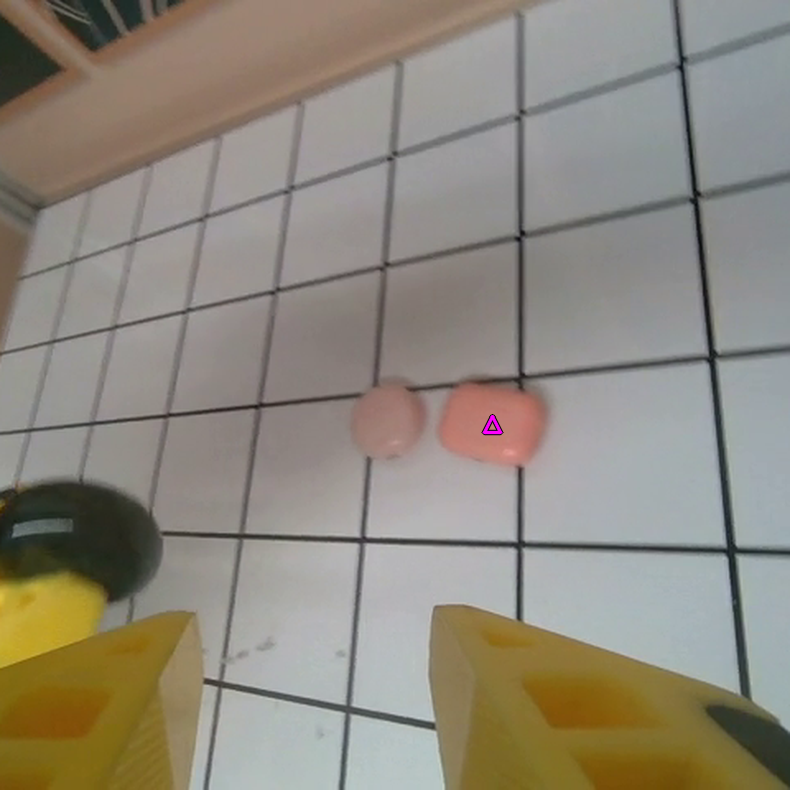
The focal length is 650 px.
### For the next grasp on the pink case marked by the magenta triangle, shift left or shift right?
Right

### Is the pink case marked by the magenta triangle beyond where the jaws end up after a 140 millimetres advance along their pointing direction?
Yes

